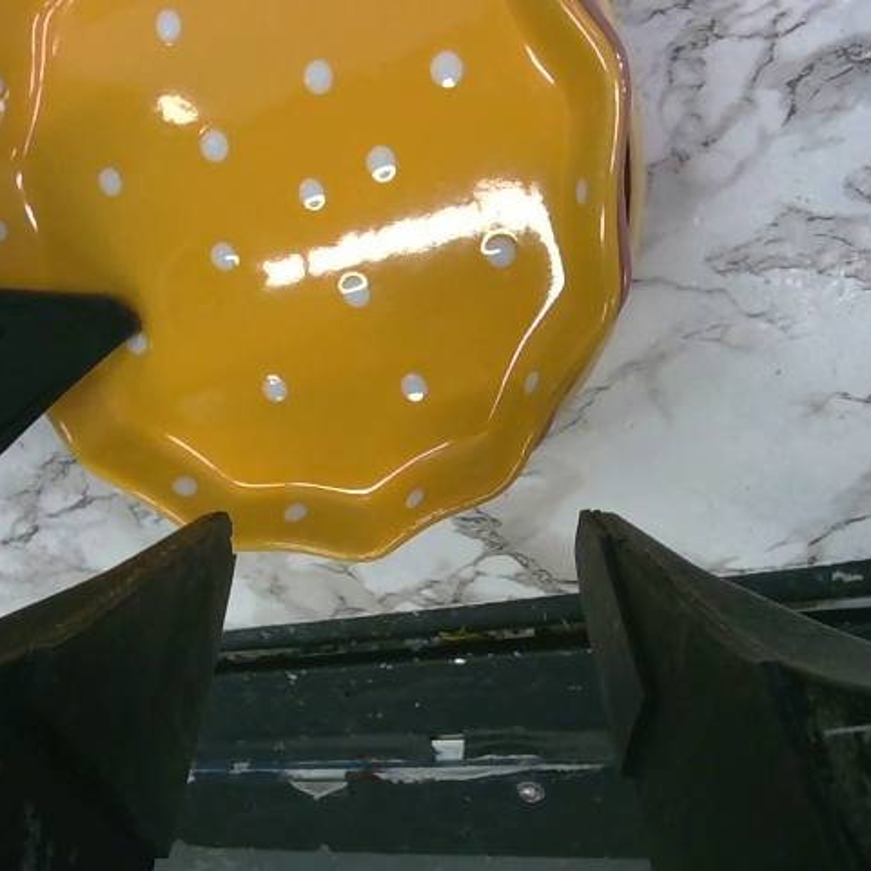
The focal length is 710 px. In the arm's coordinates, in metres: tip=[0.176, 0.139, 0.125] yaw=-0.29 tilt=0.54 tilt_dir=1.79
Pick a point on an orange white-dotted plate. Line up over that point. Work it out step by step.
Orange white-dotted plate: at (354, 207)
Going straight down, the gripper lands at: (469, 437)
Offset right in the picture ≈ -0.033 m
Offset up in the picture ≈ 0.059 m
Picture right, in the arm's axes = (cos(yaw), sin(yaw)) = (cos(-0.29), sin(-0.29)) = (0.958, -0.286)
Picture up, in the arm's axes = (-sin(yaw), cos(yaw)) = (0.286, 0.958)
Move = offset right * picture right + offset up * picture up = -0.033 * (0.958, -0.286) + 0.059 * (0.286, 0.958) = (-0.015, 0.066) m
Goal = tip + move = (0.176, 0.139) + (-0.015, 0.066) = (0.161, 0.205) m
Length of the move = sqrt((-0.015)^2 + 0.066^2) = 0.068 m
Lined up to begin with (within 0.02 m)? 0.068 >= 0.02, so no
